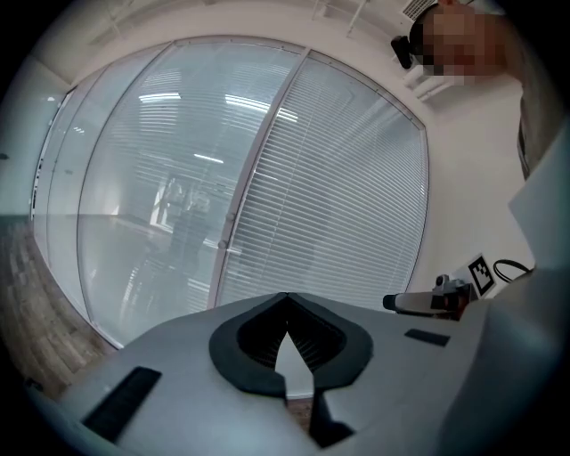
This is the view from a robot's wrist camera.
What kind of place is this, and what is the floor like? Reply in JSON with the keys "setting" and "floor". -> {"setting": "indoor room with large glass panels", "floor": "wood-look, greyish brown"}
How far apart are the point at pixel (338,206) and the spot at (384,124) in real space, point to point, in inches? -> 26.0
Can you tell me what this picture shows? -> It is a fisheye view from a gripper with dark jaws, looking towards large glass panels with blinds, with a person partly visible at the upper right.
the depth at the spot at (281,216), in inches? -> 21.1
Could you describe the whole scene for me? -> A wide, curved view shows an indoor room with large framed glass panels, horizontal blinds and reflections of ceiling lights. A grey gripper body with black jaws fills the bottom, and a person whose face is blurred out is at the upper right. A black-and-white square marker and a device with a dark-ended cylinder are at the lower right, and some wood-look floor shows at the left.
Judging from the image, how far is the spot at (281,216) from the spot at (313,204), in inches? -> 5.5
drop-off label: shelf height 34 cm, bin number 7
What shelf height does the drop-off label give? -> The label gives a shelf height of 34 cm.
